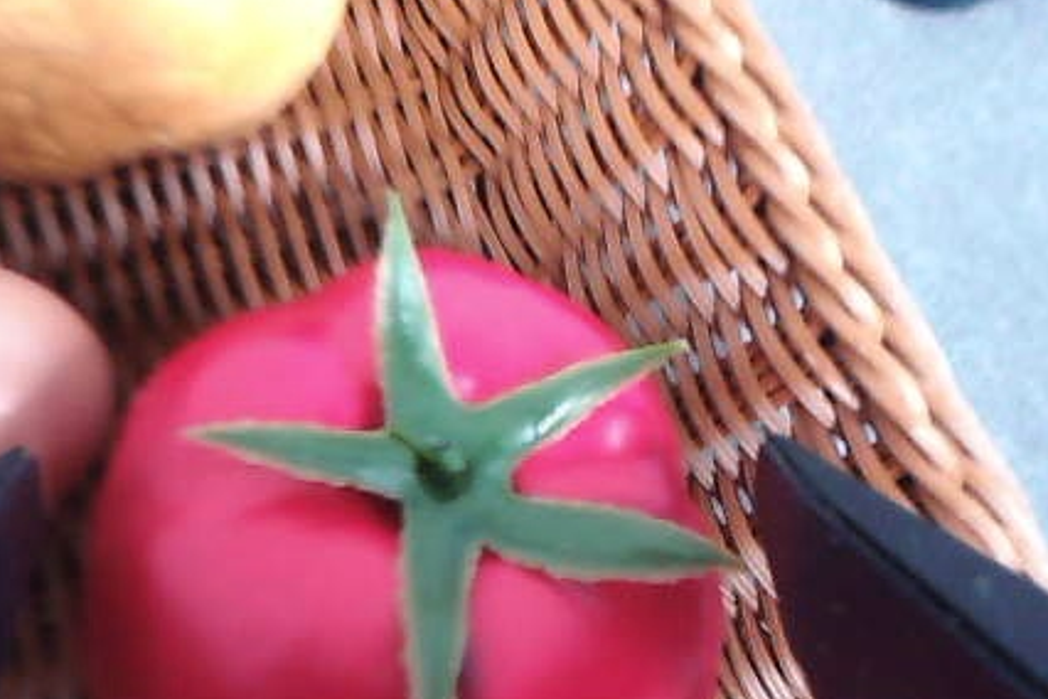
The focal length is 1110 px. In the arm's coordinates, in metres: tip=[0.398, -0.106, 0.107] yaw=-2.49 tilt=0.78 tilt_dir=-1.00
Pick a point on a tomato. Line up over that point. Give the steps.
Tomato: at (404, 594)
Where the gripper would land: (411, 474)
Error right in the image ≈ -0.001 m
Error up in the image ≈ -0.013 m
Image right, in the arm's axes = (cos(yaw), sin(yaw)) = (cos(-2.49), sin(-2.49)) = (-0.795, -0.606)
Image up, in the arm's axes = (-sin(yaw), cos(yaw)) = (0.606, -0.795)
Move = error right × image right + error up × image up = -0.001 × (-0.795, -0.606) + (-0.013) × (0.606, -0.795) = (-0.007, 0.011) m
Target = tip + move = (0.398, -0.106) + (-0.007, 0.011) = (0.391, -0.095) m
Length of the move = √((-0.007)² + 0.011²) = 0.013 m
Lined up already (within 0.02 m)? 0.013 < 0.02, so yes
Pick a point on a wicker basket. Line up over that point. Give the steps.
Wicker basket: at (655, 84)
Where the gripper would land: (411, 474)
Error right in the image ≈ 0.040 m
Error up in the image ≈ 0.062 m
Image right, in the arm's axes = (cos(yaw), sin(yaw)) = (cos(-2.49), sin(-2.49)) = (-0.795, -0.606)
Image up, in the arm's axes = (-sin(yaw), cos(yaw)) = (0.606, -0.795)
Move = error right × image right + error up × image up = 0.040 × (-0.795, -0.606) + 0.062 × (0.606, -0.795) = (0.006, -0.074) m
Target = tip + move = (0.398, -0.106) + (0.006, -0.074) = (0.404, -0.180) m
Length of the move = √(0.006² + (-0.074)²) = 0.074 m
Lined up already (within 0.02 m)? 0.074 ≥ 0.02, so no
